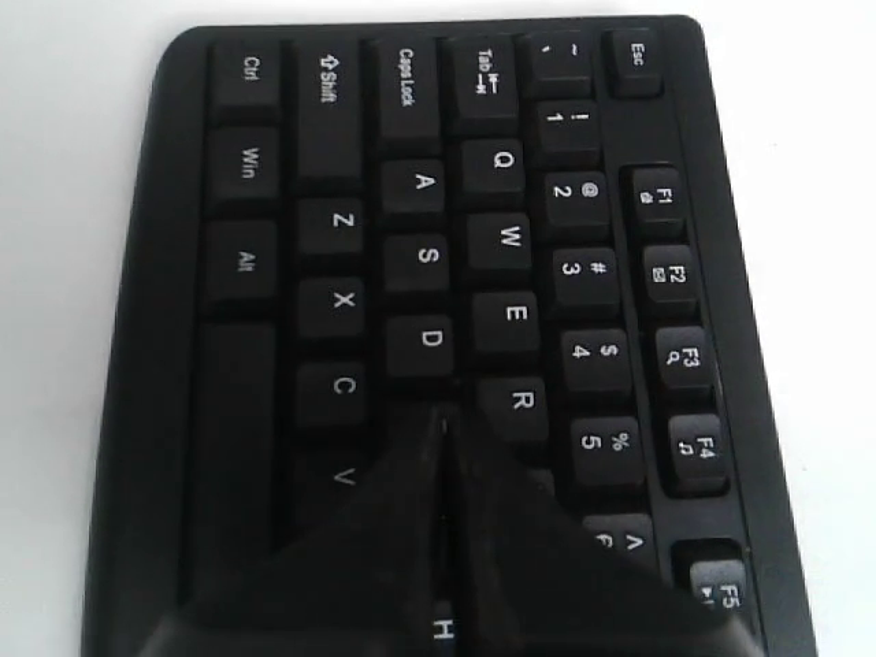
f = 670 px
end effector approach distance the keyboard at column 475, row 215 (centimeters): 5.0
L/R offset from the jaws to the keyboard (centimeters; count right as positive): 0.8
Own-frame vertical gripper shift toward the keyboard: up
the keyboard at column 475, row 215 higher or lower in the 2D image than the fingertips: higher
